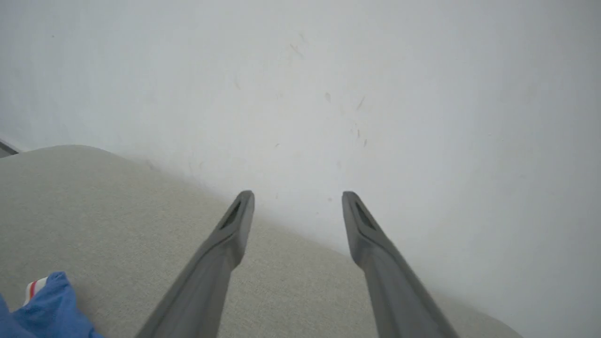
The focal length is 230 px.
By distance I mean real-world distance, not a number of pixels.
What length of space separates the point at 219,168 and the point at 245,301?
1.380ft

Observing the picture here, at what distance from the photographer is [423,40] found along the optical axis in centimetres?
37.2

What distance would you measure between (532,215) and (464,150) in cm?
17.4

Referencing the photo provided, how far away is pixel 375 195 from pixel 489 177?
0.668 feet

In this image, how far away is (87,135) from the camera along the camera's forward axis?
30.99 inches

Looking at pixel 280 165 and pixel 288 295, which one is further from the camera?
pixel 280 165

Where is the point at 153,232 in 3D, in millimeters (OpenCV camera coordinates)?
(-233, 72, 362)

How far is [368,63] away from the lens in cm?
41.3

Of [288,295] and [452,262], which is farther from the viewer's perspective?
[452,262]

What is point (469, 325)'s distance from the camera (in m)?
0.32

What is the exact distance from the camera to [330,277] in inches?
13.76

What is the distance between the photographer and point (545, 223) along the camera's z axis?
402 millimetres

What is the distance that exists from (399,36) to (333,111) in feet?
0.54

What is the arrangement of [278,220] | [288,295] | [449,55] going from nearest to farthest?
[288,295], [449,55], [278,220]

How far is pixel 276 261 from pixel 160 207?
24.8 centimetres

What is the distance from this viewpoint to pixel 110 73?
0.64 meters

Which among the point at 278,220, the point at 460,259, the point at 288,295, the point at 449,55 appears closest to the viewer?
the point at 288,295

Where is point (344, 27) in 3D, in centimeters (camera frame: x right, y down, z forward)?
(7.8, -28.3, 40.5)

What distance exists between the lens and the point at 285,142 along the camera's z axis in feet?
1.73

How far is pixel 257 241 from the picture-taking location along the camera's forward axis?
0.39 m

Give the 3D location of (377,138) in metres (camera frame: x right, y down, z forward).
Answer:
(0.151, -0.095, 0.453)

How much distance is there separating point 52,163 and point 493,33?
91.1 centimetres
